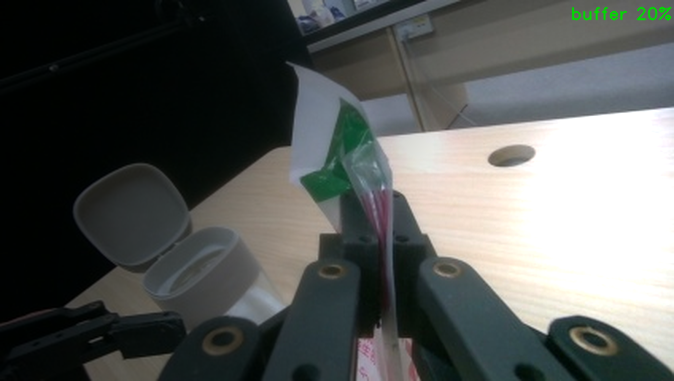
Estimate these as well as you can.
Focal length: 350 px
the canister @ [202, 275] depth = 238 mm
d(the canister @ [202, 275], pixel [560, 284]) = 249 mm
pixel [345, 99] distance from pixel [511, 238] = 248 mm
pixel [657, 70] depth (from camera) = 1556 mm
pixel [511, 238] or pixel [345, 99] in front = pixel [345, 99]
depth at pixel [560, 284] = 239 mm
